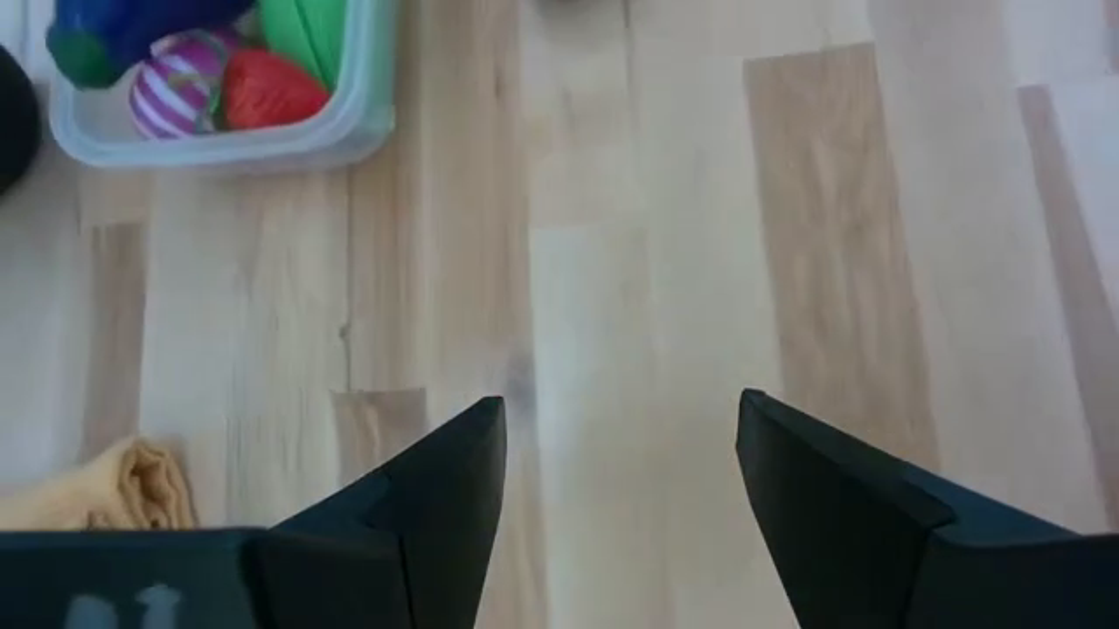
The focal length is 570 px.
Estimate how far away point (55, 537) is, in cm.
3.6
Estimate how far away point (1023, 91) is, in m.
0.198
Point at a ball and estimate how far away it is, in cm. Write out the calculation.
Location: (177, 81)
Edges: (139, 66), (212, 90)
Span in the image = sqrt((212 - 139)^2 + (90 - 66)^2) = 77 px
Physical span: about 2.7 cm
Depth = focal length * physical span / span in the image = 570 * 2.7 / 77 = 20.0 cm
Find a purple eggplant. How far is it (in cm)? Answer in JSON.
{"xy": [102, 34], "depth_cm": 19.0}
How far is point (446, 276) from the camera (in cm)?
22.6
